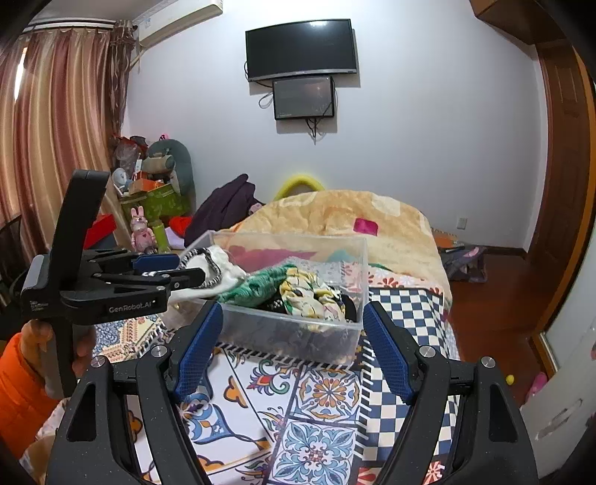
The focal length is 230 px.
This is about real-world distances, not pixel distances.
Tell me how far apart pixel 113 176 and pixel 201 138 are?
0.867 meters

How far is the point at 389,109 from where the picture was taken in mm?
1216

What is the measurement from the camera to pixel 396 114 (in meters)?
1.219

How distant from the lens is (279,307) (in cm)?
22.2

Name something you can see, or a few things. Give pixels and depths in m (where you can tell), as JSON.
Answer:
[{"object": "yellow patterned cloth", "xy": [308, 294], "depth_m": 0.219}, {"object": "bin", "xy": [298, 335], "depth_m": 0.206}, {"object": "wooden door", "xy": [566, 149]}]

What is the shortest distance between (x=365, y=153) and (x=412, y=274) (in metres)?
1.168

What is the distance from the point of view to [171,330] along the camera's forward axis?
278 millimetres

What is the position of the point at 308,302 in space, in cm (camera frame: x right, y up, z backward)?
(1.6, -5.0, -20.4)

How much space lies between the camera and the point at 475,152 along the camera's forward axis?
1.157m

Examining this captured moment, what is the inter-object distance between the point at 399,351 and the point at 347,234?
2.133ft

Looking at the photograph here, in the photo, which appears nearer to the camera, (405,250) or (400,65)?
(405,250)

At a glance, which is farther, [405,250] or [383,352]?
[405,250]

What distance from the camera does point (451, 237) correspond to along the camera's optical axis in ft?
4.300

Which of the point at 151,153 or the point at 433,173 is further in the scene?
the point at 151,153

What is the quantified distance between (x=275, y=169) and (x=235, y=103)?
597 mm

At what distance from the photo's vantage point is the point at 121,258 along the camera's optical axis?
0.188 metres

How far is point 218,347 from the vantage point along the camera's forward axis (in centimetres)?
25.3

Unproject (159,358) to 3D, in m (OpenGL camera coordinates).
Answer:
(-0.049, -0.041, -0.068)
